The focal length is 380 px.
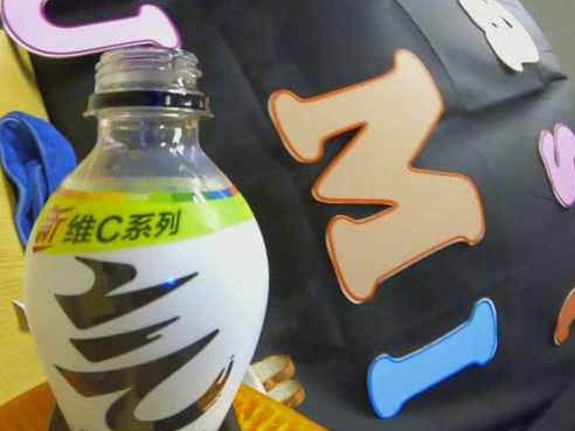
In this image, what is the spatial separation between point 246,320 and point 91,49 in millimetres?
661

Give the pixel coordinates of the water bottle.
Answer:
[145,298]

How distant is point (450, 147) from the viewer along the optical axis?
0.75 m

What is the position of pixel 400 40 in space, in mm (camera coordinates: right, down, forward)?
(275, -404, 702)

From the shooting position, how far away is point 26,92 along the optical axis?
1.575ft

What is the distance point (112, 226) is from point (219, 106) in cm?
59.8

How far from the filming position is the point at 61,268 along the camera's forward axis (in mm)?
62

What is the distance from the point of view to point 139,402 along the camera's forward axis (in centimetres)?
7.0

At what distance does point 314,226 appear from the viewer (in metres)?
0.68

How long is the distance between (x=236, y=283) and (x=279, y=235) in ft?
1.93

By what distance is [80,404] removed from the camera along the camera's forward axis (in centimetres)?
7.0

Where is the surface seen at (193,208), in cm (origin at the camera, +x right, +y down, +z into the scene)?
(-1.9, -0.2, 7.5)

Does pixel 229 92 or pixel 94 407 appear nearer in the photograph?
pixel 94 407

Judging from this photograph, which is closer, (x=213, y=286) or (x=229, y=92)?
(x=213, y=286)

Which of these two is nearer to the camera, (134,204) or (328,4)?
(134,204)

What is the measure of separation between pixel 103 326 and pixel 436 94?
2.701 feet

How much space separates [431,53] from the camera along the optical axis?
2.379 ft

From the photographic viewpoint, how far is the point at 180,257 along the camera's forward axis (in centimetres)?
6.9
